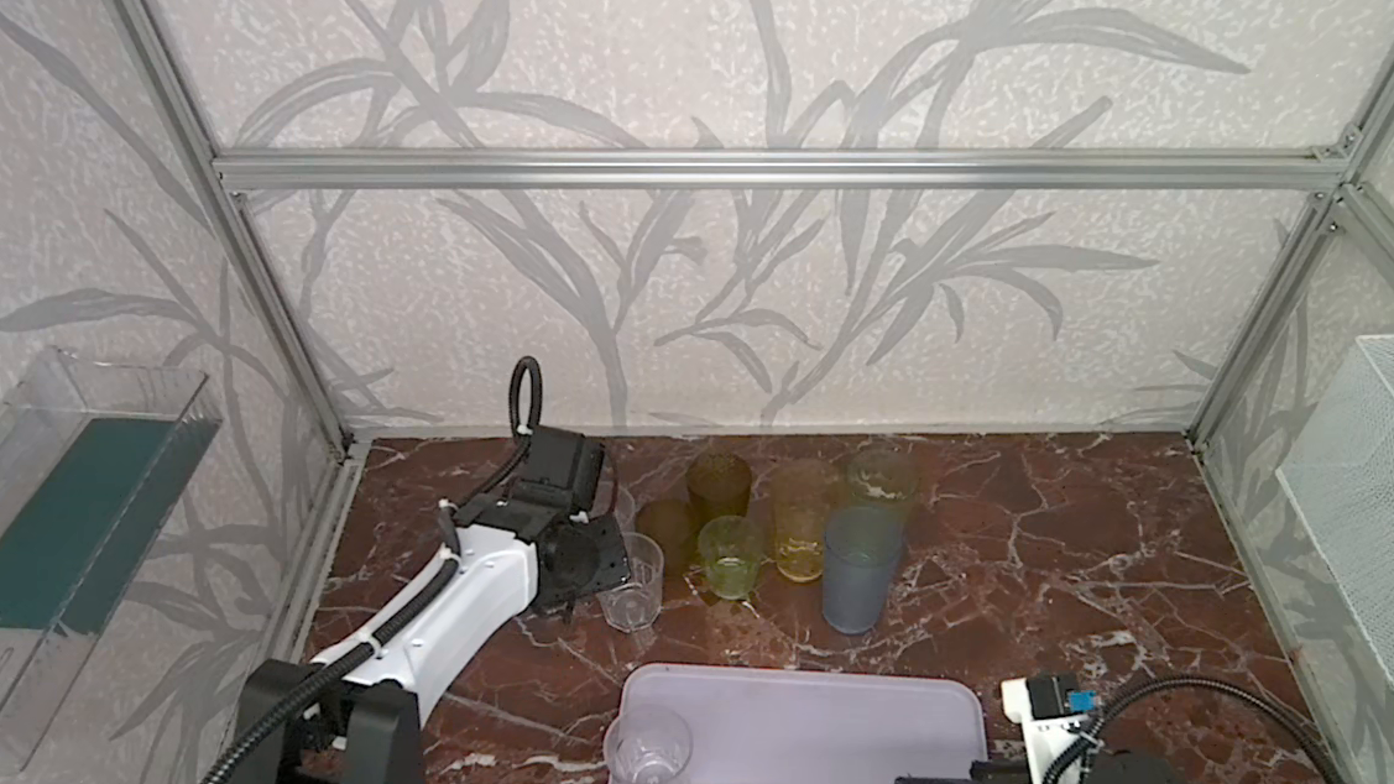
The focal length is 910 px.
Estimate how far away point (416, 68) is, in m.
0.905
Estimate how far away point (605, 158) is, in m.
0.967
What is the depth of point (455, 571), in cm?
60.2
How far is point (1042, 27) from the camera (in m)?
0.883
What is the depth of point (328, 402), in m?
1.210
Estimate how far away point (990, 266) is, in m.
1.093
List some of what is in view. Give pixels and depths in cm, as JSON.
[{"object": "green short glass", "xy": [732, 545], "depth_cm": 107.2}, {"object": "green sheet in shelf", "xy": [78, 544], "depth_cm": 64.6}, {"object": "tall yellow glass", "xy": [795, 494], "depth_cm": 104.8}, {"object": "tall green glass", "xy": [882, 463], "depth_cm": 127.0}, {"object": "horizontal aluminium frame bar", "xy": [1267, 171], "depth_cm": 97.9}, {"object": "tall blue frosted glass", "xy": [865, 539], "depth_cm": 103.5}]
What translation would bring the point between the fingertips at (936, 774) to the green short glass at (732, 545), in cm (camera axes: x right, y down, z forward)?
-16.4, -17.2, 34.0
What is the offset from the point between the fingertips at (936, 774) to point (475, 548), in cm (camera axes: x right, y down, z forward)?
-34.2, -18.6, -10.3
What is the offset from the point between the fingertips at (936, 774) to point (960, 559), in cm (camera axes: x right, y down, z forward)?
11.4, -15.4, 37.9
